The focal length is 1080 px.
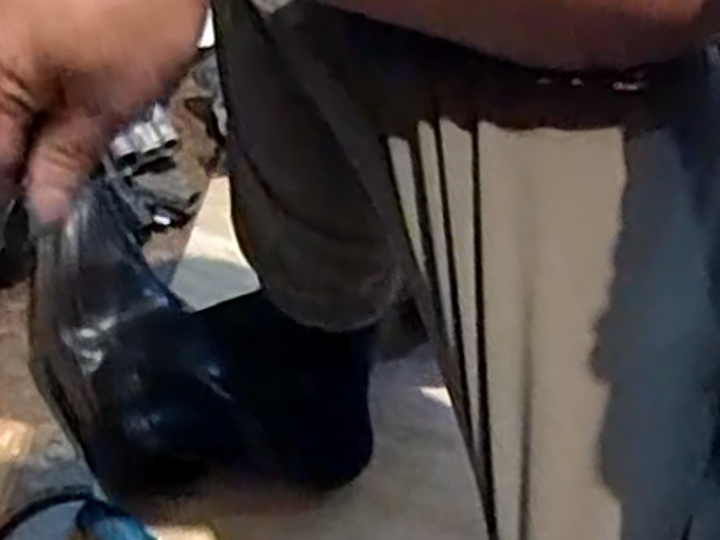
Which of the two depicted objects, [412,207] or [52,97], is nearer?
[52,97]

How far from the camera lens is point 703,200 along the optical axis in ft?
1.513

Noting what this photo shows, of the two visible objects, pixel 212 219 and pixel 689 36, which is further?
pixel 212 219

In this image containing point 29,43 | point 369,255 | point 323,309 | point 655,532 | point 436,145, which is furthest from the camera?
point 323,309

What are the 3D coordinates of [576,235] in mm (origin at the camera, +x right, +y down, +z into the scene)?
(87, -14, 446)

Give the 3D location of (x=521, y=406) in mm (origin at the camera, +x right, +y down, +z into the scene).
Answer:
(63, 54, 433)

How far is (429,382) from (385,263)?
26.3 centimetres

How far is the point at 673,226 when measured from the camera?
1.489 ft

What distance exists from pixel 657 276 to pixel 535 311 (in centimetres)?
5.1

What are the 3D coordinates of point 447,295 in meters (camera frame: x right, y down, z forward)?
(0.035, 0.011, 0.444)

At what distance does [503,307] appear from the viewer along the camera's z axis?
440 millimetres

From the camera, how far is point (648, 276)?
1.464 feet

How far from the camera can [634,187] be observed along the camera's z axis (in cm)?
45.5

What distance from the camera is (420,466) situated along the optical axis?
2.696 feet

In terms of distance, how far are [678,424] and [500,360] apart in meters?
0.071

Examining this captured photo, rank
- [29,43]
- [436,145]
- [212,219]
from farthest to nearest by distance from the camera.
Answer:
1. [212,219]
2. [436,145]
3. [29,43]

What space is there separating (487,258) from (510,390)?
5.4cm

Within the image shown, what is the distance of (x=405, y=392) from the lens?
845 mm

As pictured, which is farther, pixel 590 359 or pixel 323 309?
pixel 323 309

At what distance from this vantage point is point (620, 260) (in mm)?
445

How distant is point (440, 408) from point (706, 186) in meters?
0.409

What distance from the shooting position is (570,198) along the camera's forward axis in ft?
1.476

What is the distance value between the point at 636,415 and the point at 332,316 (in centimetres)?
26.5
